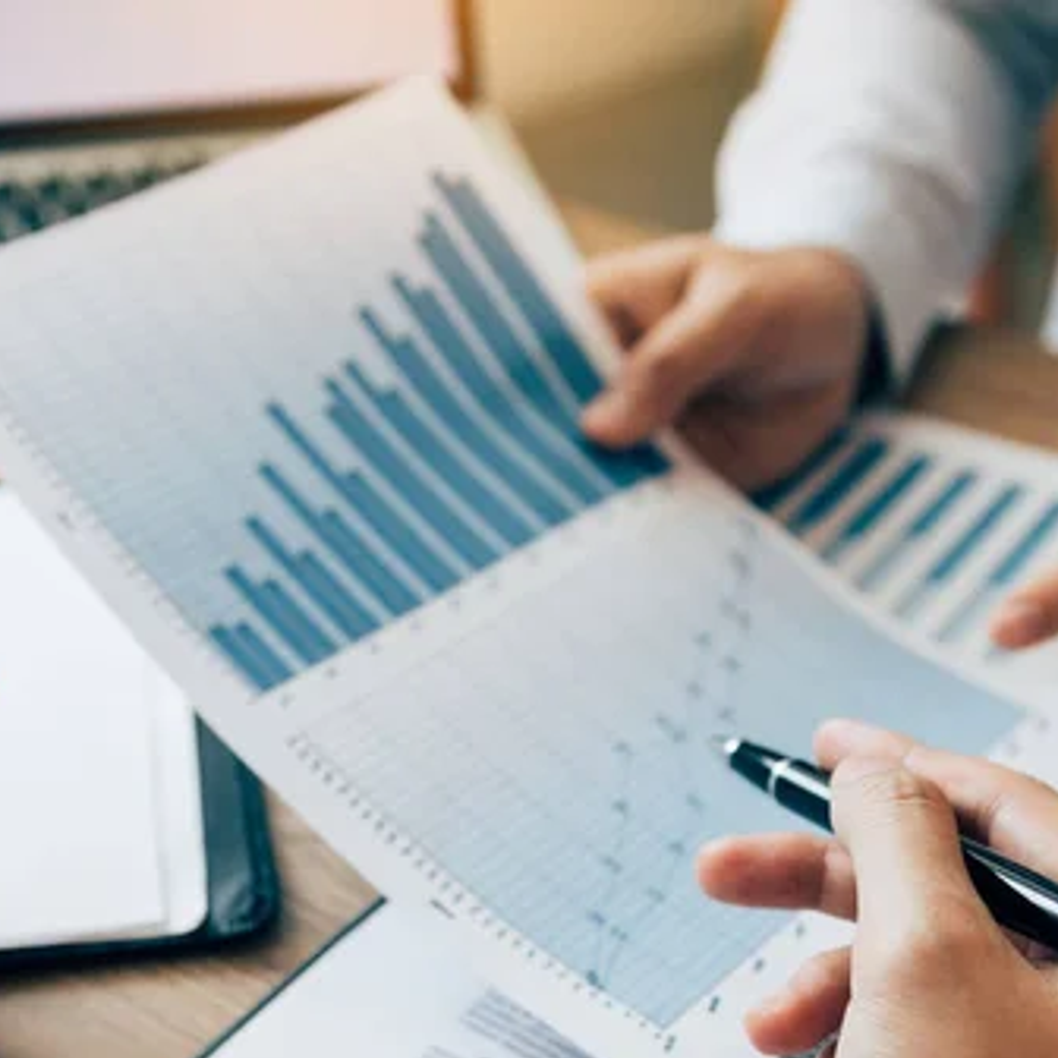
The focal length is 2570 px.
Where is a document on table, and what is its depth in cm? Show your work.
Position in the image: (432, 565)
Opposite edges: (92, 215), (810, 943)
Apparent size = √((810 − 92)² + (943 − 215)²) = 1023 px
Real size ≈ 28.2 cm
Distance = focal length × real size ÷ apparent size = 2570 × 28.2 ÷ 1023 = 70.8 cm
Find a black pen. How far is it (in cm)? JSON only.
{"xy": [984, 864], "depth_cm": 59.1}
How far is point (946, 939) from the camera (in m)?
0.560
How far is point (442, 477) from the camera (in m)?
0.743
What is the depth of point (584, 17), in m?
1.258
